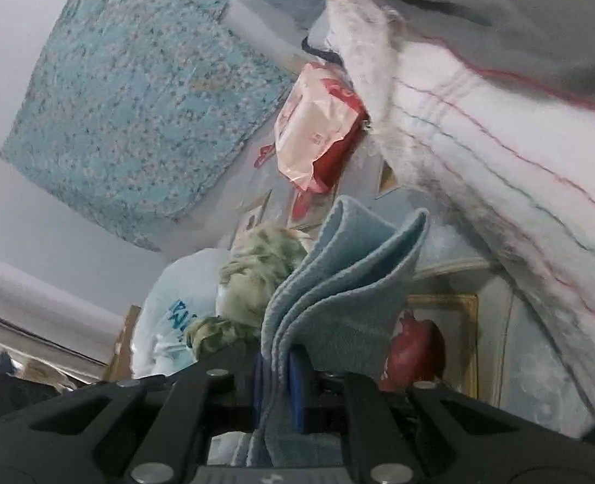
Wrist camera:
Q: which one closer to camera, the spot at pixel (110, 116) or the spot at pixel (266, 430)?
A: The spot at pixel (266, 430) is the nearer one.
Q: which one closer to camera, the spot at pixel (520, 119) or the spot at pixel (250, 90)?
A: The spot at pixel (520, 119) is the nearer one.
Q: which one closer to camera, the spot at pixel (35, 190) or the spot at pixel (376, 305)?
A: The spot at pixel (376, 305) is the nearer one.
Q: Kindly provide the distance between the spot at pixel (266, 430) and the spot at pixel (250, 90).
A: That's roughly 183.4 centimeters.
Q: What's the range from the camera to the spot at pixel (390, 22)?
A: About 26.5 centimeters from the camera.
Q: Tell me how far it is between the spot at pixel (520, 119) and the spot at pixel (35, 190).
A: roughly 233.9 centimeters
